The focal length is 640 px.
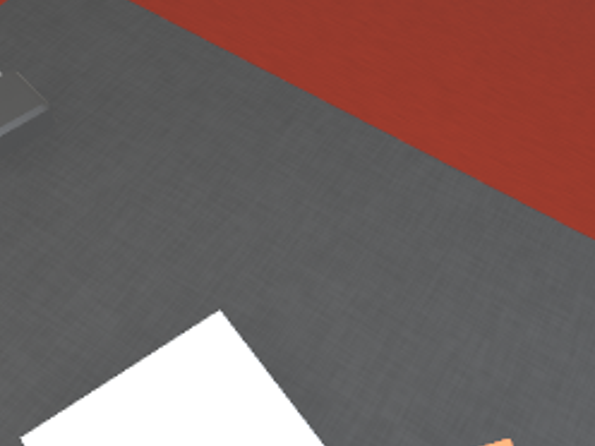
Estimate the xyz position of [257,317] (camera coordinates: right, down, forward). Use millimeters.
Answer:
(-19, 45, 307)

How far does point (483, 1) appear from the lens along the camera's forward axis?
1.699 meters

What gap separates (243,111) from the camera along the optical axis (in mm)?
373

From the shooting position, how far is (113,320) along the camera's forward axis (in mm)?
305

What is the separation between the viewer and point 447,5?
1.683 meters

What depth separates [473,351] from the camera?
300 millimetres

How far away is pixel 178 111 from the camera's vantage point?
372mm

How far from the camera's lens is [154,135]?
0.362 meters

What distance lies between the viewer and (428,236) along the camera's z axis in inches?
13.11

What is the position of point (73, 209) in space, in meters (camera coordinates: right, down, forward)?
(-0.112, -0.006, 0.336)

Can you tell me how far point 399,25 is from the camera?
5.373 feet
